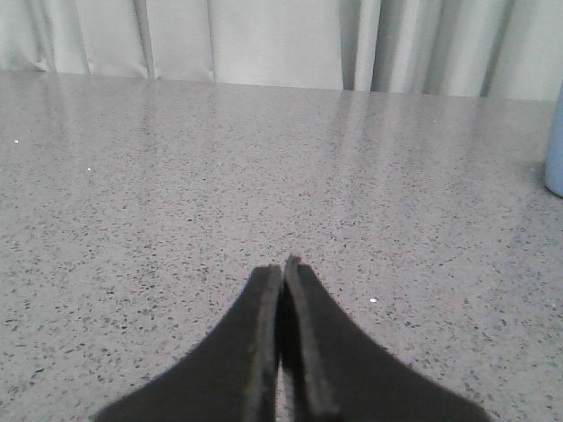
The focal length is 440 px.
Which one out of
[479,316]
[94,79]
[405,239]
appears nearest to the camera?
[479,316]

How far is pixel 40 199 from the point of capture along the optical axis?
30.7 centimetres

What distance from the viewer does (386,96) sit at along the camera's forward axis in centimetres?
64.2

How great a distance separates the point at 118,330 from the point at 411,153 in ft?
1.075

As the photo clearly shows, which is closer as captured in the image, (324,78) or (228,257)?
(228,257)

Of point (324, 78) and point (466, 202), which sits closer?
point (466, 202)

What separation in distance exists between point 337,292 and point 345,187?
13.5 centimetres

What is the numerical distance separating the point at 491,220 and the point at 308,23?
0.417 meters

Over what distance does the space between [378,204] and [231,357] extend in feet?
0.888

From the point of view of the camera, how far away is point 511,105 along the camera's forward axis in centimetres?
63.6

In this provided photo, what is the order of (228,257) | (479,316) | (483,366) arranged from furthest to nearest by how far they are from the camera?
(228,257) → (479,316) → (483,366)

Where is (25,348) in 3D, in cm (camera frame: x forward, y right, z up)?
(19.1, -10.9, -5.9)

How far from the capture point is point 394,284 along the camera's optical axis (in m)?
0.246

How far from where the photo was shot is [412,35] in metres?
0.641

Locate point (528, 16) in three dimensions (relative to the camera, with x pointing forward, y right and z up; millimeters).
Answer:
(646, 367, 289)

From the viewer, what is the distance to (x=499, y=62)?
691 mm

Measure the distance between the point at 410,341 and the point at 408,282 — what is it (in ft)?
0.150

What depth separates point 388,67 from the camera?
0.681 m

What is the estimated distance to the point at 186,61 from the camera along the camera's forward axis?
636mm

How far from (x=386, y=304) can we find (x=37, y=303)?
17.3 cm

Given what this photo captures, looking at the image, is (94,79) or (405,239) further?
(94,79)

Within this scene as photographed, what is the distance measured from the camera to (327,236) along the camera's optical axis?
0.944ft

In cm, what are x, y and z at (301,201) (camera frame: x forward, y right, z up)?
(32.9, 1.5, 0.7)
